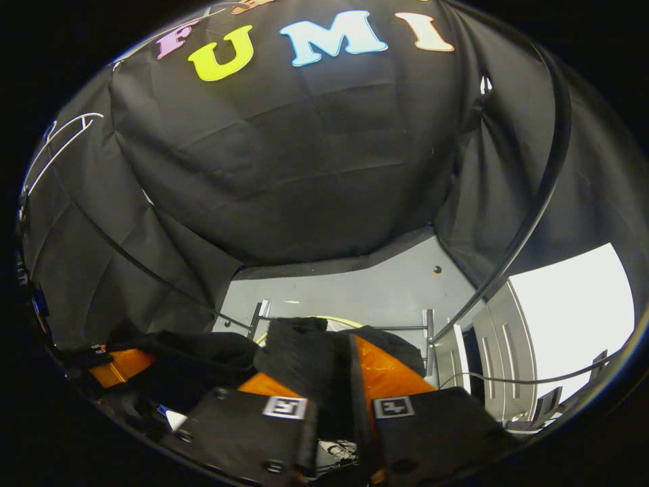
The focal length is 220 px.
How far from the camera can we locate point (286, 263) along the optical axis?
1192 mm

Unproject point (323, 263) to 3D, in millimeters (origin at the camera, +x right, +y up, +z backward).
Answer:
(-6, -120, -1149)

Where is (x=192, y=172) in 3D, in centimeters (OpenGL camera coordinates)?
(-54.1, 32.6, -72.0)

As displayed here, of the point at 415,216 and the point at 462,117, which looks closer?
the point at 462,117

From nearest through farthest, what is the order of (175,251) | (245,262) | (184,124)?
(184,124) → (175,251) → (245,262)

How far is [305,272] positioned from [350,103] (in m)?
0.921

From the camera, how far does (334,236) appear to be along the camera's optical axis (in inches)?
40.69

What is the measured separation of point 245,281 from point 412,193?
1.035m

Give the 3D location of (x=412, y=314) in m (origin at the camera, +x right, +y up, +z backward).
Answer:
(0.361, -0.331, -0.800)

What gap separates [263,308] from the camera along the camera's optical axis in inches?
40.32

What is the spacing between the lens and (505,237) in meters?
0.638

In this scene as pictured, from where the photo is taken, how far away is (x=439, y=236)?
3.301ft

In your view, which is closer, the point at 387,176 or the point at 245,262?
the point at 387,176

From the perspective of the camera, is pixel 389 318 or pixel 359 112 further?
pixel 389 318

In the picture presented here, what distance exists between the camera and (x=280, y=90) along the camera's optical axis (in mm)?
536

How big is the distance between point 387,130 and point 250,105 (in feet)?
1.595

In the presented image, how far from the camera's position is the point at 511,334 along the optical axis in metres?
0.233

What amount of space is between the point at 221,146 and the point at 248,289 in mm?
856

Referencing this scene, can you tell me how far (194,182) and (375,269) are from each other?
0.945 metres

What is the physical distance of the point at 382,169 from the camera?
762 mm

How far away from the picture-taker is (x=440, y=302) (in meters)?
0.790

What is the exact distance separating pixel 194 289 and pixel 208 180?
1.991 feet

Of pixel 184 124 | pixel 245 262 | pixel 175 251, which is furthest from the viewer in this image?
pixel 245 262
